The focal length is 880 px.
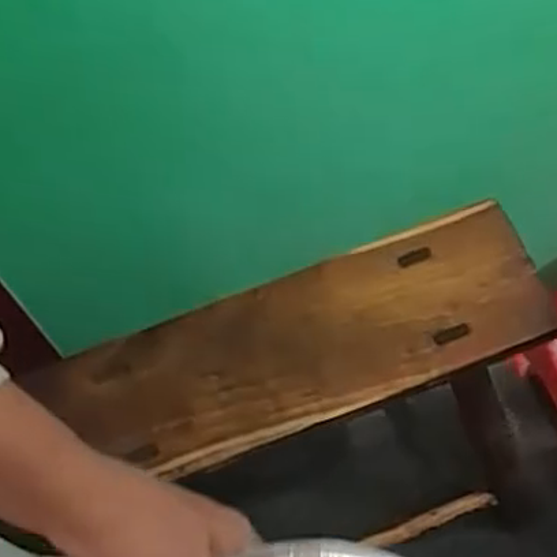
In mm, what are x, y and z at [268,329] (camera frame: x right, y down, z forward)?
(-9, 53, 896)

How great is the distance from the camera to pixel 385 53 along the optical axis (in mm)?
950

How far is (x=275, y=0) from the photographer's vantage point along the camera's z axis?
87.5cm

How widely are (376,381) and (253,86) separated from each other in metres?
0.343

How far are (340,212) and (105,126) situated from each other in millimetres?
309

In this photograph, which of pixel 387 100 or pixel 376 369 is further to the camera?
pixel 387 100

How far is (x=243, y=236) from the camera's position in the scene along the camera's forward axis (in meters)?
1.133

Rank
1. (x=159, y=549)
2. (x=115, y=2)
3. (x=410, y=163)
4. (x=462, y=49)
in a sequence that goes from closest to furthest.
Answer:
1. (x=159, y=549)
2. (x=115, y=2)
3. (x=462, y=49)
4. (x=410, y=163)

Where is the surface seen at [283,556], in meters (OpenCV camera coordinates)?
(0.002, 0.146, 0.450)

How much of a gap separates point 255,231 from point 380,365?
334mm

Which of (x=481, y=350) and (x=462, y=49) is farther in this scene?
(x=462, y=49)

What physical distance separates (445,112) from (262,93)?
206 millimetres

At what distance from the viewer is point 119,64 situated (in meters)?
0.892

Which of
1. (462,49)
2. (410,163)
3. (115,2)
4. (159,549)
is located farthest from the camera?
(410,163)

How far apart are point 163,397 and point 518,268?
15.12 inches

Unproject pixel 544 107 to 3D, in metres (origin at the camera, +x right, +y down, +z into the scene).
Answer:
(0.301, -0.191, 1.010)

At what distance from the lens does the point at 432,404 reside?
58.43 inches

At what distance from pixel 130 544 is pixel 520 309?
0.552 m

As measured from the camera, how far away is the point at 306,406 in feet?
2.783

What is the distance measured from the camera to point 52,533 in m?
0.438

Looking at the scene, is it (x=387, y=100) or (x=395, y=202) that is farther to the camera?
(x=395, y=202)

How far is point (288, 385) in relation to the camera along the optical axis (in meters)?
0.863

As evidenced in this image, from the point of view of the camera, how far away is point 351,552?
44.1 centimetres
